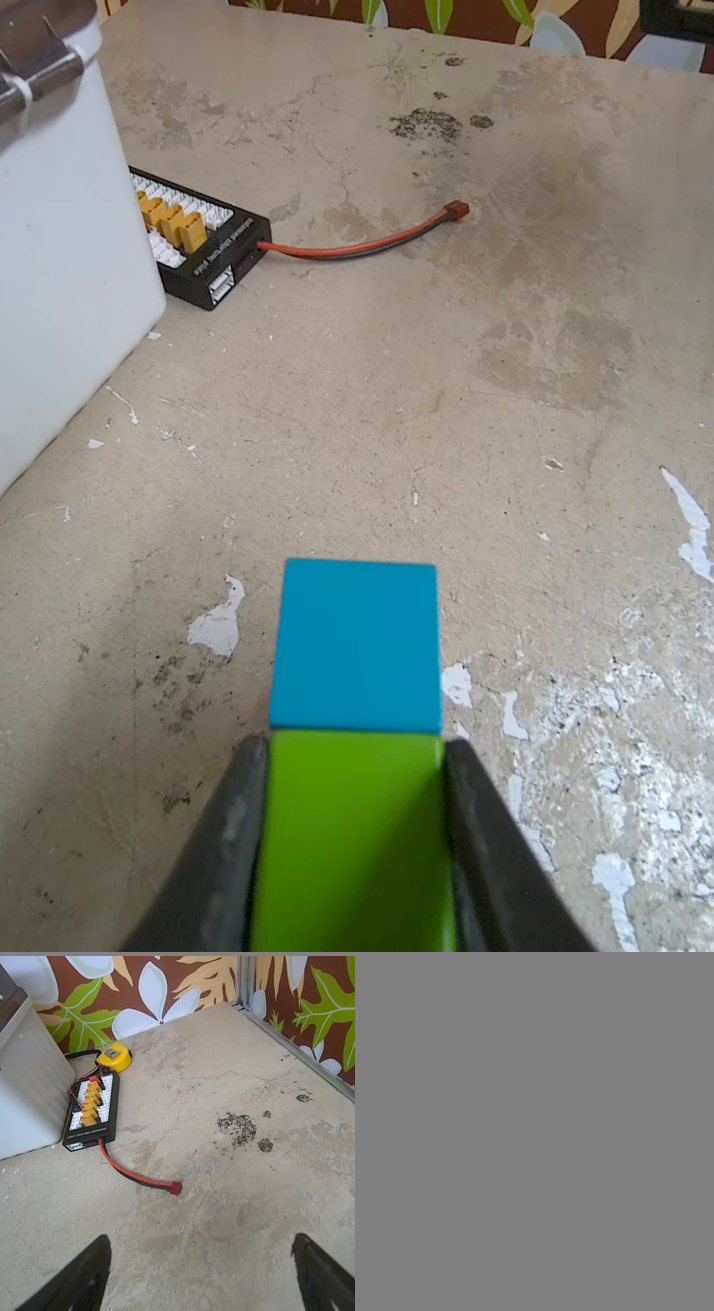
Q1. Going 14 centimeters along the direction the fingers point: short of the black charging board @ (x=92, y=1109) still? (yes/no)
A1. yes

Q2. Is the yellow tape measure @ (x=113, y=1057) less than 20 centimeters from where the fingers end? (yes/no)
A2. no

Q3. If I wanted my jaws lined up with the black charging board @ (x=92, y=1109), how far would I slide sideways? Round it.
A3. 16 centimeters to the left or so.

